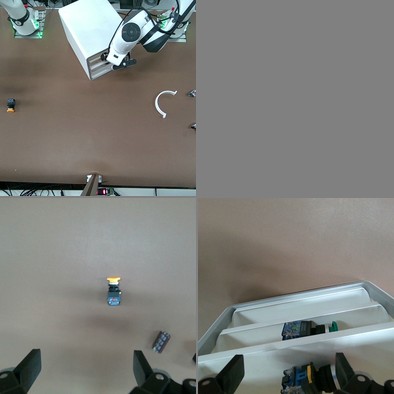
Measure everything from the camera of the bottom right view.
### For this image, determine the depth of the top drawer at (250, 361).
Maybe 180 millimeters.

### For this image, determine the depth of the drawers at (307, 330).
Maybe 216 millimeters.

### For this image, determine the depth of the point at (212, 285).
Maybe 311 millimeters.

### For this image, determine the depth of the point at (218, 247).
Maybe 281 millimeters.

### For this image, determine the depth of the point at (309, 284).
Maybe 309 millimeters.

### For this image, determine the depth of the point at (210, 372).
Maybe 183 millimeters.

